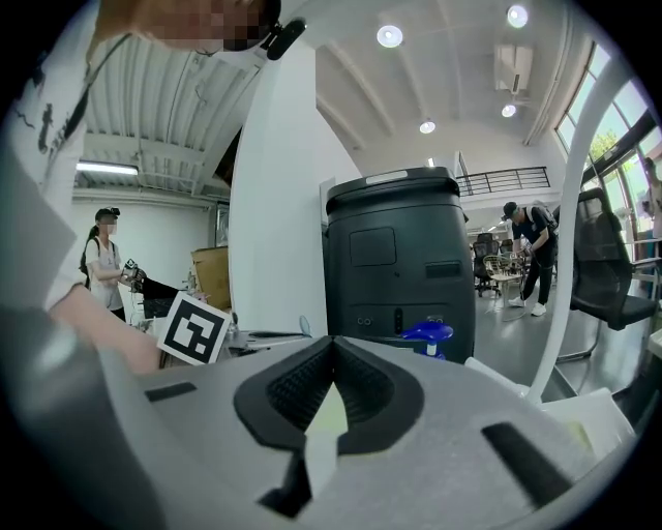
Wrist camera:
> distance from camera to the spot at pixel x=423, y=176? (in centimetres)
39.8 centimetres or so.
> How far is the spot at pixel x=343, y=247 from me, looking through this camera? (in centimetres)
It's 56.2 centimetres away.
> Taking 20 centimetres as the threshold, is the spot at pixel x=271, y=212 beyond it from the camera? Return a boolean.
True
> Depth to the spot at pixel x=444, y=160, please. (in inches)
I'd say 173.0 inches.
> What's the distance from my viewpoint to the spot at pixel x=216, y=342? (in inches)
That's 5.2 inches.
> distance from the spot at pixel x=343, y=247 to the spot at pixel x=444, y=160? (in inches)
That's roughly 261.7 inches.
